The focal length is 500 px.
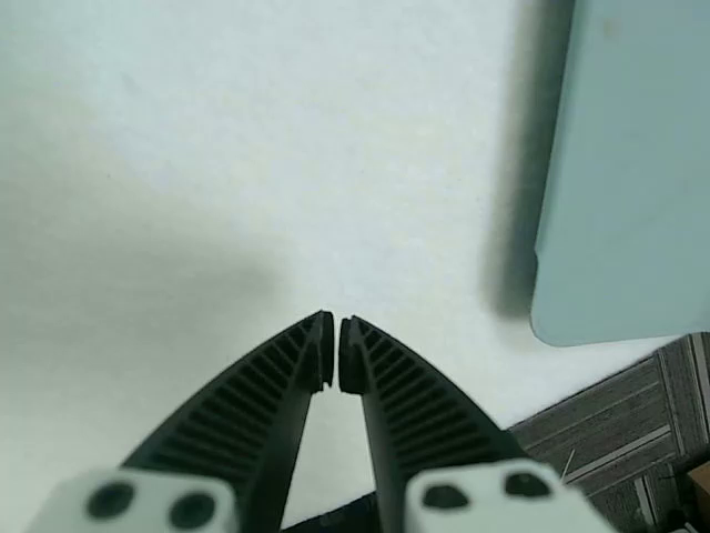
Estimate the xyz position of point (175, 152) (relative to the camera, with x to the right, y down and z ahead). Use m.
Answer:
(-0.047, -0.029, 0.137)

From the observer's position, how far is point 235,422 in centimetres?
9.0

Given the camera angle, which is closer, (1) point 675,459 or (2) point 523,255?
(2) point 523,255

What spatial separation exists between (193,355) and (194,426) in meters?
0.074

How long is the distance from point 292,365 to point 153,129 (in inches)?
2.95

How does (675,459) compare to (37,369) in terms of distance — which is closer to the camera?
(37,369)

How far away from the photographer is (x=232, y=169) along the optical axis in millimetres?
142

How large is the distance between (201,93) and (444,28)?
6.8 cm

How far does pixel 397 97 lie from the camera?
14.3 cm

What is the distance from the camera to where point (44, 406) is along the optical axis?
156 mm

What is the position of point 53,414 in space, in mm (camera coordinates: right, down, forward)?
(-92, 48, 158)

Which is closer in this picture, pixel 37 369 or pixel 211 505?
pixel 211 505

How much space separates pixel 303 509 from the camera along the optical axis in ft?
0.624

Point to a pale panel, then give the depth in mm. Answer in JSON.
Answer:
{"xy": [632, 167], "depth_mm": 159}

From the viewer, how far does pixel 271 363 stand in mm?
106

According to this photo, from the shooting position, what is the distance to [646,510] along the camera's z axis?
1.284m

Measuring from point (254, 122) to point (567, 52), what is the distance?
3.62 inches

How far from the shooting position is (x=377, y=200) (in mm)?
153
